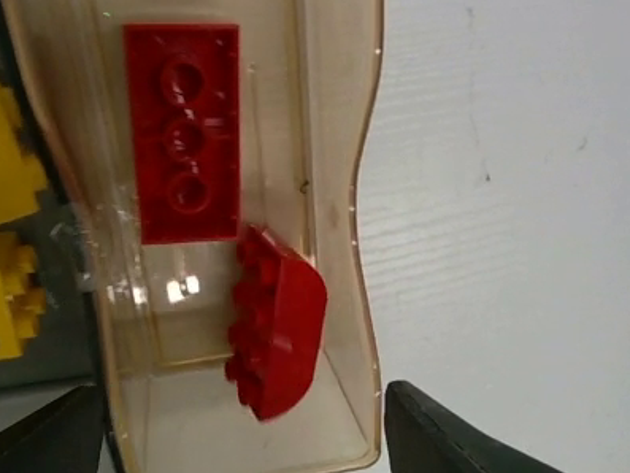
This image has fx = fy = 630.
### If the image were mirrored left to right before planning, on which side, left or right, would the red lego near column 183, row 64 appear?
Right

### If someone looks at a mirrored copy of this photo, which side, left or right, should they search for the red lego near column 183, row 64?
Right

